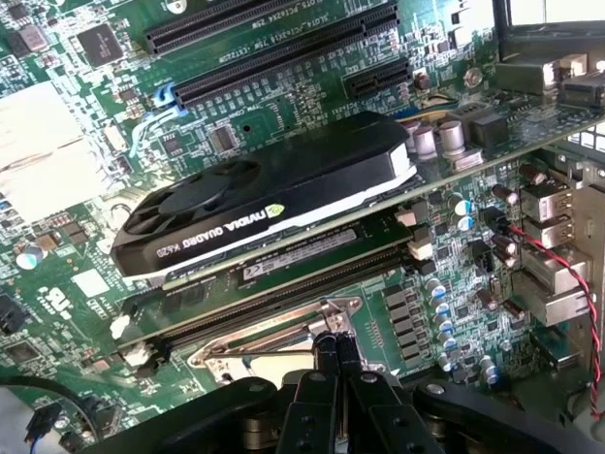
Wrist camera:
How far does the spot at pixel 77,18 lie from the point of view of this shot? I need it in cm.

13.6 cm.

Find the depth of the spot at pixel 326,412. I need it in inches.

3.3 in.

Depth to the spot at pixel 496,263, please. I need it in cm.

20.9 cm.

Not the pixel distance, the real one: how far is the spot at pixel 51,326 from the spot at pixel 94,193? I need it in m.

0.085 m.

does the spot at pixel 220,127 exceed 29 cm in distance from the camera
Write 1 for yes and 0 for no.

0

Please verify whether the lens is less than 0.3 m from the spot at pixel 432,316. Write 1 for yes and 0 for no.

1

